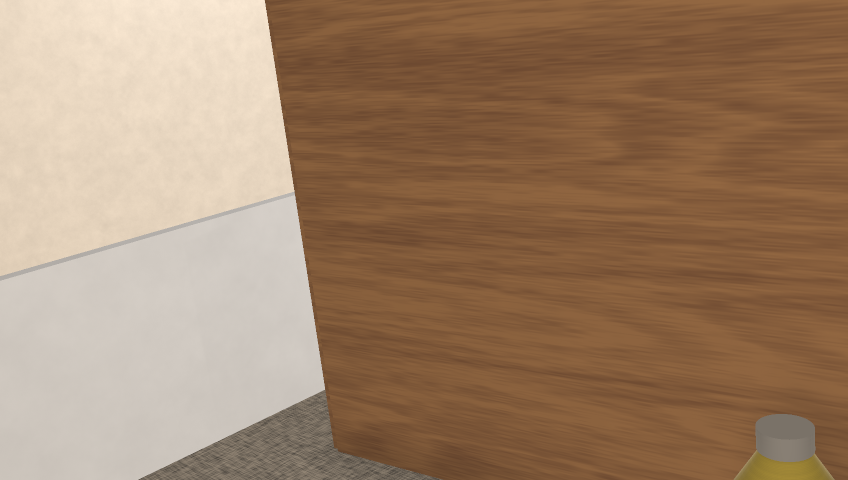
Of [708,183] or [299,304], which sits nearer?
[708,183]

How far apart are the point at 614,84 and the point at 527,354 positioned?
20.3 centimetres

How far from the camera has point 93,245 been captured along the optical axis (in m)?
3.353

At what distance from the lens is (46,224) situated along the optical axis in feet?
10.650

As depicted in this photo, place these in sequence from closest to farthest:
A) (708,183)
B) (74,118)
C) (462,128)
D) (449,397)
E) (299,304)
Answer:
(708,183)
(462,128)
(449,397)
(299,304)
(74,118)

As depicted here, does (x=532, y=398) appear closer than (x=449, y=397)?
Yes

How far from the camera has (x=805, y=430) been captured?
19.44 inches

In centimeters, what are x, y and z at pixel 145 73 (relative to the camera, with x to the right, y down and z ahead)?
(-101.3, -60.6, 337.6)

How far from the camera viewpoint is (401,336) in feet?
2.365

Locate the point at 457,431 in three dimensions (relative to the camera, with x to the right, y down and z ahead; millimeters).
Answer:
(26, 147, 713)

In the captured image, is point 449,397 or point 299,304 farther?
point 299,304

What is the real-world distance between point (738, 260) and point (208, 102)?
10.501 ft

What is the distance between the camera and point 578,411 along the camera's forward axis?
2.099 feet

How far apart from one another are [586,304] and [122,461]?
2.253 feet

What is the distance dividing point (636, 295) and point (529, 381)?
113 millimetres

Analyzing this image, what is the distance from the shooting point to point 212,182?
141.28 inches

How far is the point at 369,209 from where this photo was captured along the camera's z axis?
704mm

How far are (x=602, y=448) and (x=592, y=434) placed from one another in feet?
0.038

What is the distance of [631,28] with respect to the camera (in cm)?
54.1

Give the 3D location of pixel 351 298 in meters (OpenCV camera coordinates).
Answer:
(-0.058, 0.047, 0.742)

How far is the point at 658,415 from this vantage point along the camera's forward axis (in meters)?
0.603

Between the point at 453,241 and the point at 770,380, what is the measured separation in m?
0.232

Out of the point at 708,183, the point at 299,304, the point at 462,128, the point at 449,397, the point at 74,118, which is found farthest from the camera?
the point at 74,118
